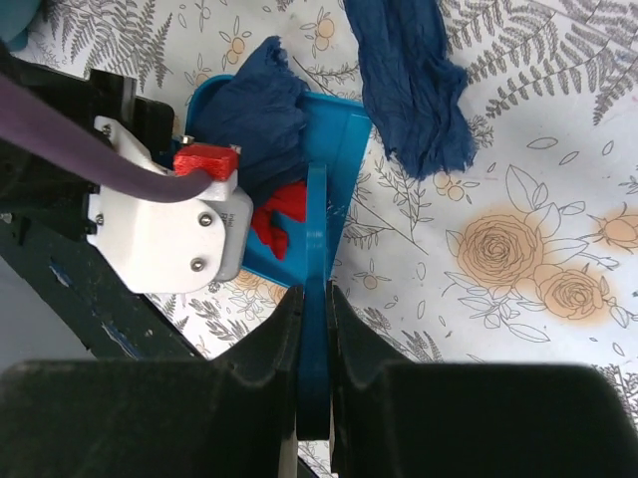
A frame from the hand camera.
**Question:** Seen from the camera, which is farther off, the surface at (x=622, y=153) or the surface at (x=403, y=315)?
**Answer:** surface at (x=403, y=315)

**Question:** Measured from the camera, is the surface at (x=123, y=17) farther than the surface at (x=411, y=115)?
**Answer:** yes

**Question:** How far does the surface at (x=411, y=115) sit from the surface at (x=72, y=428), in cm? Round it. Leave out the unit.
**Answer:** 20

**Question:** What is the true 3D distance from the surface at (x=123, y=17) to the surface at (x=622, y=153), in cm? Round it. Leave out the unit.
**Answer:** 32

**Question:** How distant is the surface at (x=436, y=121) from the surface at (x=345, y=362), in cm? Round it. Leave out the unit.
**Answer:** 15

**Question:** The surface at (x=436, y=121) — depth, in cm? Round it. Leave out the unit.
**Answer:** 20

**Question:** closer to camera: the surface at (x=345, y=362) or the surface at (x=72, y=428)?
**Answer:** surface at (x=72, y=428)

